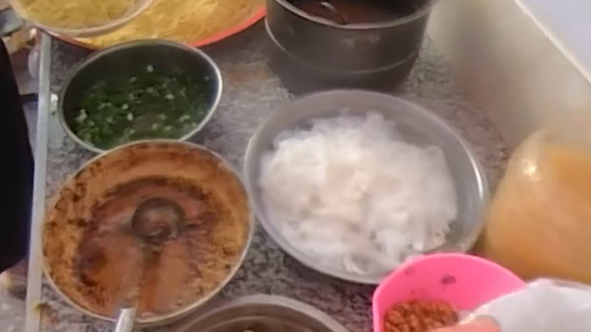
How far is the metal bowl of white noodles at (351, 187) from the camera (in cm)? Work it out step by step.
Opposite edges: (244, 182), (487, 182)
True size ~ 27.8 cm
Size in the image = 487 - 244 = 243 px
Focal length ~ 570 px
Distance from the camera = focal length * true size / size in the image = 570 * 27.8 / 243 = 65.2 cm
